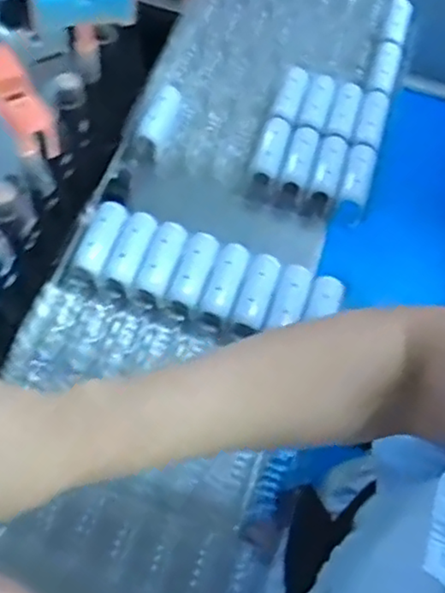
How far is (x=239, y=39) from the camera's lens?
748 millimetres

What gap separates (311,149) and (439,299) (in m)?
1.427

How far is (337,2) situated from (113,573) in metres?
0.680

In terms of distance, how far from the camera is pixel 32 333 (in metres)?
0.581

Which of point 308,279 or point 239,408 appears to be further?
point 308,279

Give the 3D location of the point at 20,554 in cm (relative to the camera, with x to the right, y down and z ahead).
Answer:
(-15.0, 19.1, 49.3)

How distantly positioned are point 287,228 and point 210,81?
0.189 metres

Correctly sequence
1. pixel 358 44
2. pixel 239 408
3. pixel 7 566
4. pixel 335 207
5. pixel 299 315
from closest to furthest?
pixel 239 408
pixel 7 566
pixel 299 315
pixel 335 207
pixel 358 44

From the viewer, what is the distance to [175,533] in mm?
523

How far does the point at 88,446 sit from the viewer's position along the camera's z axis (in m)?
0.332

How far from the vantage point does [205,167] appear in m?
0.693

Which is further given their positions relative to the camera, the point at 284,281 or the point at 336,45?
the point at 336,45

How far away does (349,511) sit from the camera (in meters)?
0.493

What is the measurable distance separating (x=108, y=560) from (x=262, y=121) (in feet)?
1.489

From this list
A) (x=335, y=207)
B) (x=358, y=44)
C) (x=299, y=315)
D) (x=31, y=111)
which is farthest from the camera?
(x=358, y=44)

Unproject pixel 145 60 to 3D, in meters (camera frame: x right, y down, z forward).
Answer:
(-0.086, -0.261, 0.695)

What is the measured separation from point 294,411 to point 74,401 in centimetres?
11.8

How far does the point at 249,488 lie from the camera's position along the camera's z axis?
1.766 feet

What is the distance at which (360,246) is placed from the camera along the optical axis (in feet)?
5.696

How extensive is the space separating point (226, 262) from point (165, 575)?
0.888 feet

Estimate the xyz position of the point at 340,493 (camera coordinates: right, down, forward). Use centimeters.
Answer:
(9.5, 15.9, 53.1)

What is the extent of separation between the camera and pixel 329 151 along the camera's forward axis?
0.675 metres

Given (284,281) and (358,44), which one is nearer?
(284,281)
